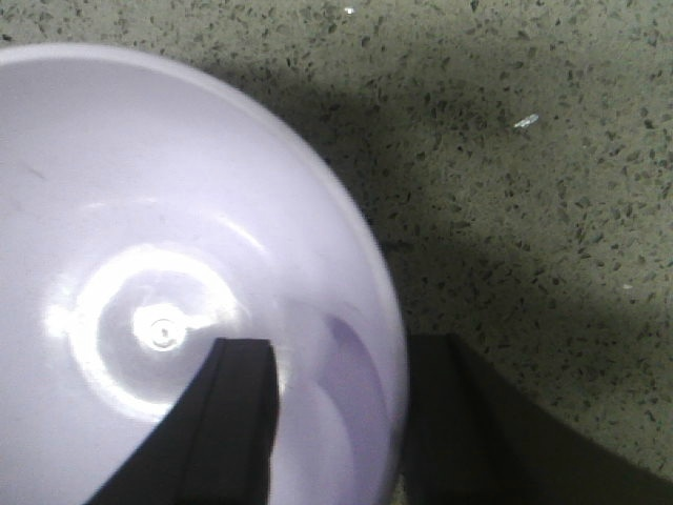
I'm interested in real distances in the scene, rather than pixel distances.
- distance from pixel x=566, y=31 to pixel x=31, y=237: 16.1 centimetres
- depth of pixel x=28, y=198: 13.0 centimetres
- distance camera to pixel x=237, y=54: 15.7 centimetres
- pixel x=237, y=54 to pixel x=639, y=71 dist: 12.0 centimetres
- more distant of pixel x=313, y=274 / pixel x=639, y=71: pixel x=639, y=71
